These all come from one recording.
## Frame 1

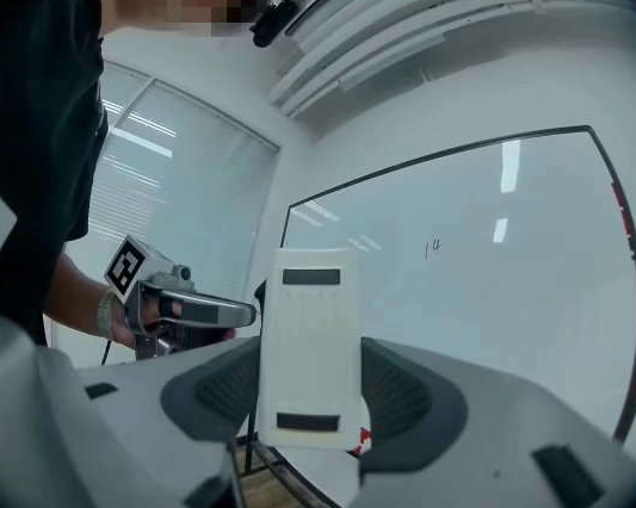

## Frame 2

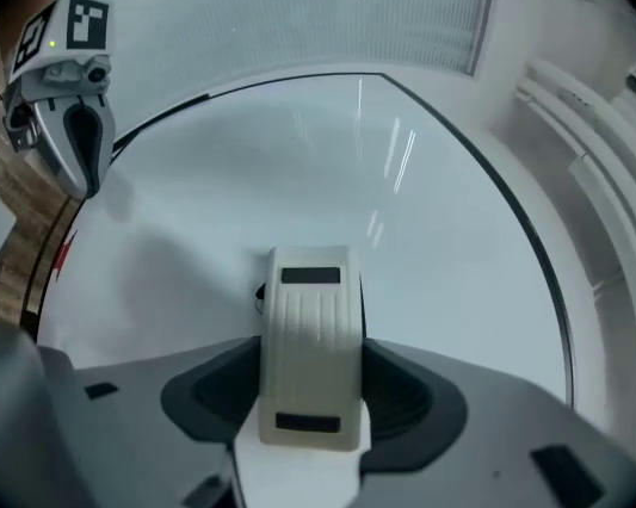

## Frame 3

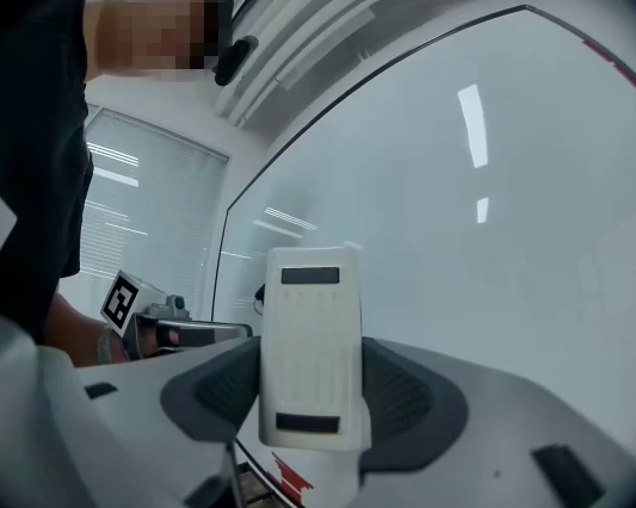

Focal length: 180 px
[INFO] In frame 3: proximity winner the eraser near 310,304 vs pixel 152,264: The eraser near 310,304
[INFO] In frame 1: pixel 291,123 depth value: 146.2 cm
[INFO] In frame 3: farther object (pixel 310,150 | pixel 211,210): Pixel 211,210
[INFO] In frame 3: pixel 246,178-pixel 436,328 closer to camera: Pixel 436,328
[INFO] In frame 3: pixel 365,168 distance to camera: 26.2 cm
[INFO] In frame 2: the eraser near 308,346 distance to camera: 8.4 cm
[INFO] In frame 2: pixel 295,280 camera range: 9.6 cm
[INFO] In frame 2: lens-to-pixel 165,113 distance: 39.1 cm
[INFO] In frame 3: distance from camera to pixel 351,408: 7.2 cm
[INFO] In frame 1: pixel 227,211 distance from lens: 110.0 cm
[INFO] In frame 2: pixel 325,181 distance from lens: 18.1 cm
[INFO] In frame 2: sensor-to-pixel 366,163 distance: 19.3 cm
